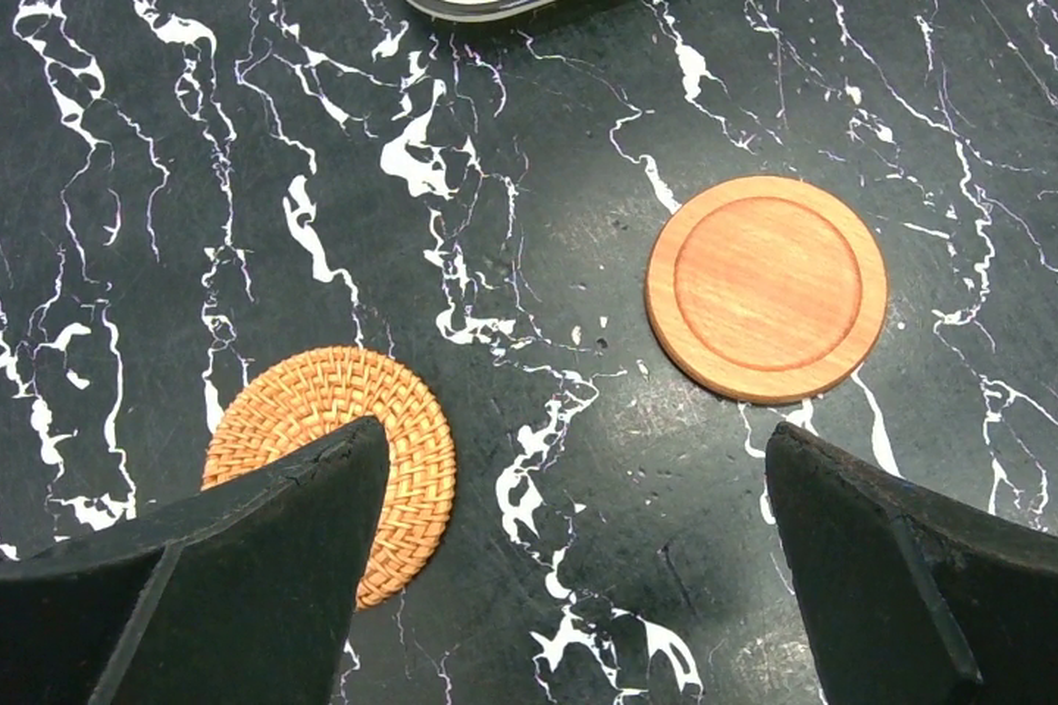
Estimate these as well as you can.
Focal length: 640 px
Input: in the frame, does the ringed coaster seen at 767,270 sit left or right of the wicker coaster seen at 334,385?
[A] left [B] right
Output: B
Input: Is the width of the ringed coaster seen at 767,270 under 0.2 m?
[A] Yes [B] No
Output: A
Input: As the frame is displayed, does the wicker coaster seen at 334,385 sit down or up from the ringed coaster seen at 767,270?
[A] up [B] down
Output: B
